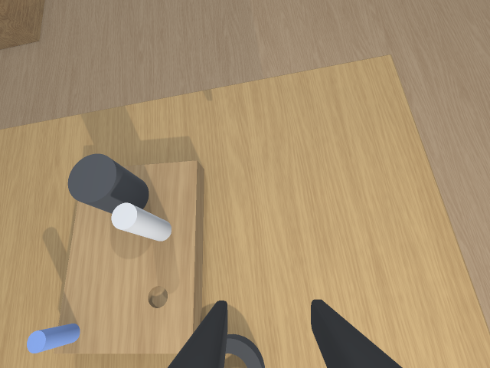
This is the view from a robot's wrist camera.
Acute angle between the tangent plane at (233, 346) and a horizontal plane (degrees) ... 0
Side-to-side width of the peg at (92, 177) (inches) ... 1.5
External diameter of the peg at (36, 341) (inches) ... 0.6
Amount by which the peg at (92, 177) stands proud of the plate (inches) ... 2.1
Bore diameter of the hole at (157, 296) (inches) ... 0.7
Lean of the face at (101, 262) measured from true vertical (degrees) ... 90
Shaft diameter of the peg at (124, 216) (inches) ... 0.7
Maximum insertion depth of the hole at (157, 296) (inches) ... 0.3
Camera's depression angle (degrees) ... 70
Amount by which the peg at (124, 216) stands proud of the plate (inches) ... 2.4
